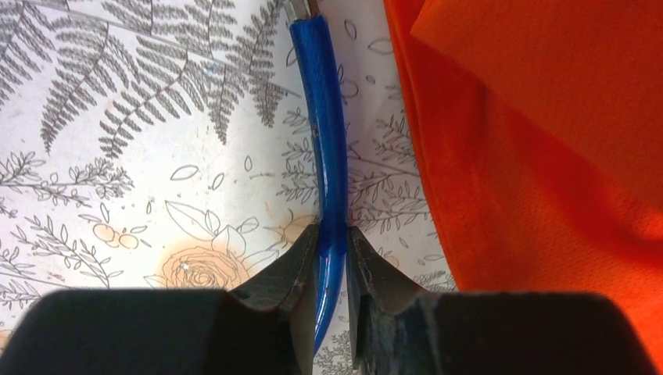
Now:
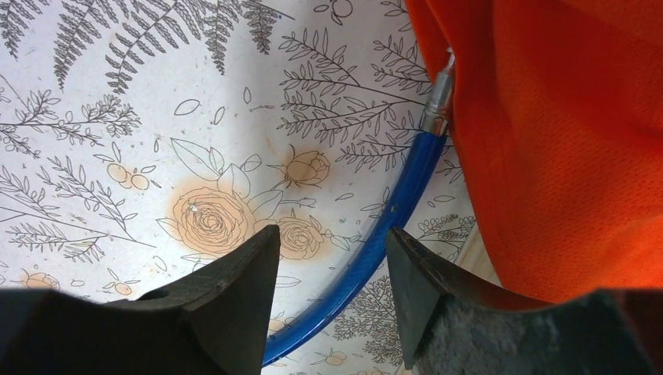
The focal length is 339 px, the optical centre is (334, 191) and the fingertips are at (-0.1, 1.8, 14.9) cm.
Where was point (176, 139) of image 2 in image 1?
[171, 202]
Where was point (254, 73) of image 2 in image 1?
[257, 144]
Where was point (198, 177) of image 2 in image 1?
[192, 237]
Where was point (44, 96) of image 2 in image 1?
[27, 158]
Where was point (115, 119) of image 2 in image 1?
[105, 182]
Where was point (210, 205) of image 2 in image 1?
[203, 264]
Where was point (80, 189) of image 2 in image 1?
[61, 248]
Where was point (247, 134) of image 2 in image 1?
[245, 199]
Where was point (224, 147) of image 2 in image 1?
[221, 210]
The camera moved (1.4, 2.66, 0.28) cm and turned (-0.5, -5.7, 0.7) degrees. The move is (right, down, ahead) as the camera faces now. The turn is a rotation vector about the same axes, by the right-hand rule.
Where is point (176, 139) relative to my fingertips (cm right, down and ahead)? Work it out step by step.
Same point in image 1: (171, 202)
Lens distortion: small
Corrected for the turn = (171, 202) rotated by (0.5, 5.7, -0.7) degrees = (211, 200)
Shift in y = 200 - 139 = 61 px
Pixels from centre = 200 - 191 = 9 px
Depth = (focal length · move down - pixels from centre · move ahead) / shift = (339 · 2.66 - 9 · 0.28) / 61 = (901.74 - 2.52) / 61 = 899.22 / 61 = 14.7 cm
Right of the camera = (x - centre x) · depth / focal length = (176 - 334) · 14.7 / 339 = -6.9 cm
Down from the camera = (y - centre y) · depth / focal length = (139 - 191) · 14.7 / 339 = -2.3 cm
Offset = (right, down, depth) - fingertips = (-6.9, -2.3, 14.7) - (-0.1, 1.8, 14.9) = (-6.8, -4.1, -0.2) cm
Between the fingers? no
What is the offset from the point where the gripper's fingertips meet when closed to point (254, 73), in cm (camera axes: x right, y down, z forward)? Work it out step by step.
Same point in image 1: (257, 144)
Lens distortion: small
Corrected for the turn = (257, 144) rotated by (0.5, 5.7, -0.7) degrees = (291, 143)
Shift in y = 143 - 73 = 70 px
Pixels from centre = 143 - 191 = -48 px
Depth = (focal length · move down - pixels from centre · move ahead) / shift = (339 · 2.66 - (-48) · 0.28) / 70 = (901.74 - (-13.44)) / 70 = 915.18 / 70 = 13.1 cm
Right of the camera = (x - centre x) · depth / focal length = (254 - 334) · 13.1 / 339 = -3.1 cm
Down from the camera = (y - centre y) · depth / focal length = (73 - 191) · 13.1 / 339 = -4.6 cm
Offset = (right, down, depth) - fingertips = (-3.1, -4.6, 13.1) - (-0.1, 1.8, 14.9) = (-3.0, -6.4, -1.8) cm
Between the fingers? no
